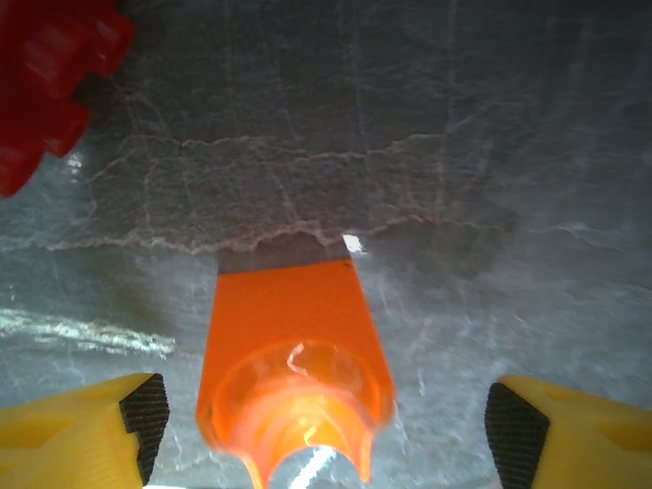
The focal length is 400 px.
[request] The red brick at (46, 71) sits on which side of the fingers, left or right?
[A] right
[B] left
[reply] [B] left
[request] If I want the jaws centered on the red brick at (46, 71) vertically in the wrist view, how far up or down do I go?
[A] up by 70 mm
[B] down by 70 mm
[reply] [A] up by 70 mm
